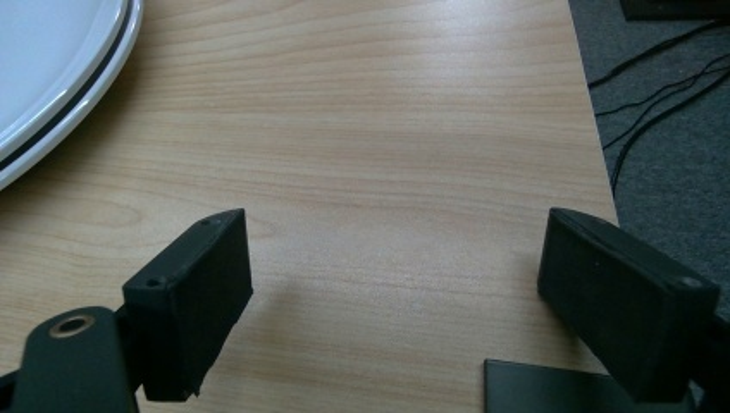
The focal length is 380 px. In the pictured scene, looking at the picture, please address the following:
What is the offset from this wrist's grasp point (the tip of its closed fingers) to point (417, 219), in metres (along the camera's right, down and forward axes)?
(0.008, -0.002, 0.004)

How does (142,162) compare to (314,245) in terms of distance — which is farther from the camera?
(142,162)

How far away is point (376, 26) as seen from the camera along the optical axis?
164mm

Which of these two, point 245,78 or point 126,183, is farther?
point 245,78

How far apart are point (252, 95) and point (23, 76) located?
10.8 cm

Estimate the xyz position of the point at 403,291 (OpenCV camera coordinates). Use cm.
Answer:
(1.1, 2.4, 10.5)

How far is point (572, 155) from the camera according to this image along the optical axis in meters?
0.122

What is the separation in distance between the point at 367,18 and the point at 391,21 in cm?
1.2

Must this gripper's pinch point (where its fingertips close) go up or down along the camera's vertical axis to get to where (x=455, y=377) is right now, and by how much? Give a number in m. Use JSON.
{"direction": "down", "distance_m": 0.037}

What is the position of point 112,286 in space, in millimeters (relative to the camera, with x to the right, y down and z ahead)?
(-79, 25, 117)

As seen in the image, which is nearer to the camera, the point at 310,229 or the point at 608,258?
the point at 608,258

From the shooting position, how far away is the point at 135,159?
0.467ft

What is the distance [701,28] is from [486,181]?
4.625ft

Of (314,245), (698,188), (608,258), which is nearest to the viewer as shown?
(608,258)

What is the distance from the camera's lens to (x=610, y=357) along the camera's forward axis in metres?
0.069

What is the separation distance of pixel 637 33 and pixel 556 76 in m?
1.276

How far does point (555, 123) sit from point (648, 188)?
93.7 cm

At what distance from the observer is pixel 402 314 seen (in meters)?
0.103

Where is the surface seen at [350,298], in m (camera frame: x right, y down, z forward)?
(-0.004, 0.026, 0.107)

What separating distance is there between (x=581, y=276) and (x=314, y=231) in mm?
74

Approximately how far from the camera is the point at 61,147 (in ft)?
0.491

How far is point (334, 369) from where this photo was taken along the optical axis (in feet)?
0.324

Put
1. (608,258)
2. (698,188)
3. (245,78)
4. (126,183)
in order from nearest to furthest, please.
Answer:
1. (608,258)
2. (126,183)
3. (245,78)
4. (698,188)

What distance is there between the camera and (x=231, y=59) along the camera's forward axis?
164 mm

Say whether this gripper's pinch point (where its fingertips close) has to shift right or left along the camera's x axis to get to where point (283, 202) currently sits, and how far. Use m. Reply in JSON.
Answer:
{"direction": "left", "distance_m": 0.036}

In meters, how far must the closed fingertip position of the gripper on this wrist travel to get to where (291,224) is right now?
0.033

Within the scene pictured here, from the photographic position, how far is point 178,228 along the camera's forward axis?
0.125m
